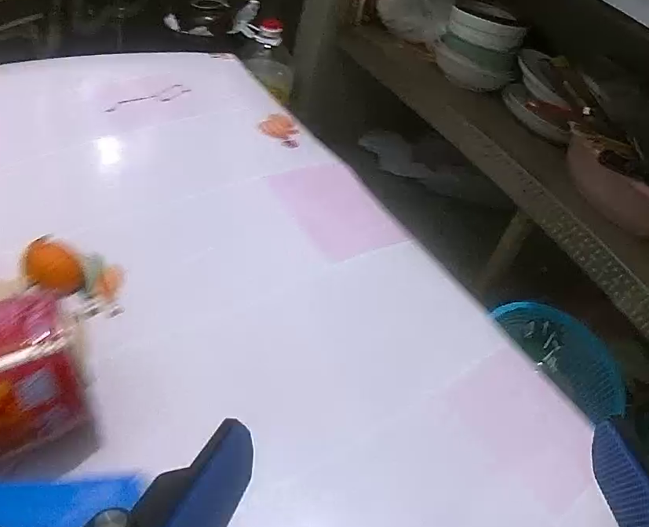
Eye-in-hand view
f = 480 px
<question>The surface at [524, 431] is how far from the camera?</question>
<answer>0.239 m or so.</answer>
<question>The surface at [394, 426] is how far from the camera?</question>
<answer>0.230 m or so.</answer>
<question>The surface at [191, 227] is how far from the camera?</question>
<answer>0.305 m or so.</answer>
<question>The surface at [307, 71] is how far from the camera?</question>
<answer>1.108 m or so.</answer>
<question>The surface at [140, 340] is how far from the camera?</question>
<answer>0.241 m or so.</answer>
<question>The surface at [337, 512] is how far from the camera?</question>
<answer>0.194 m or so.</answer>
